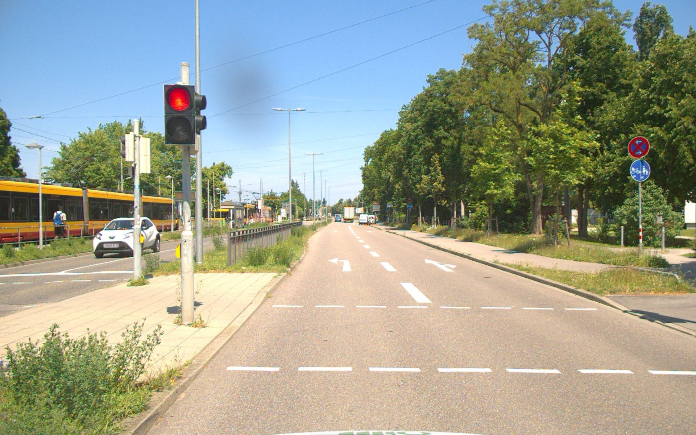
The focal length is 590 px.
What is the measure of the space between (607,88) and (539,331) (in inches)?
1310

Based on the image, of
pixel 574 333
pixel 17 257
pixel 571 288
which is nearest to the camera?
pixel 574 333

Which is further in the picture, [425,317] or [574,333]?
[425,317]

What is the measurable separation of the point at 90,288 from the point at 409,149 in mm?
52438

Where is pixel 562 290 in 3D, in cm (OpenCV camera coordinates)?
(432, 150, 1210)

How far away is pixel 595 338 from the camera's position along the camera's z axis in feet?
24.3

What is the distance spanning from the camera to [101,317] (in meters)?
8.17

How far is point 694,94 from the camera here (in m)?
28.7

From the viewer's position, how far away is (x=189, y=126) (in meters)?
7.49

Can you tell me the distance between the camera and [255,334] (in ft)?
24.5

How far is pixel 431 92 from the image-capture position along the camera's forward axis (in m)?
62.9

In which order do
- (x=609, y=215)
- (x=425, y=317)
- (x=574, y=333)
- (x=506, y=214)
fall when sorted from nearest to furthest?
(x=574, y=333)
(x=425, y=317)
(x=609, y=215)
(x=506, y=214)

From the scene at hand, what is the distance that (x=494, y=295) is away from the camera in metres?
11.3

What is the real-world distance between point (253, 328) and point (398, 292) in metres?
4.34

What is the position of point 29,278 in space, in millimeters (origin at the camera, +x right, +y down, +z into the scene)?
(-8643, 1638, 15596)

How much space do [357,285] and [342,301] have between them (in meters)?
2.42

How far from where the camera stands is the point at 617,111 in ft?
111

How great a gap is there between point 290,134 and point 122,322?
35.2 meters

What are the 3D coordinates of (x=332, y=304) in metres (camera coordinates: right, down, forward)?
(-0.35, 1.47, 9.98)

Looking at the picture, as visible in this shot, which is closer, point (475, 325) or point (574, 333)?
point (574, 333)

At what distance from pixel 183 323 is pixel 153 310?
1242mm

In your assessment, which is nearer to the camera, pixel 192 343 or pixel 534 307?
pixel 192 343

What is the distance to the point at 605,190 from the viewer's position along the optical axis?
3144 centimetres
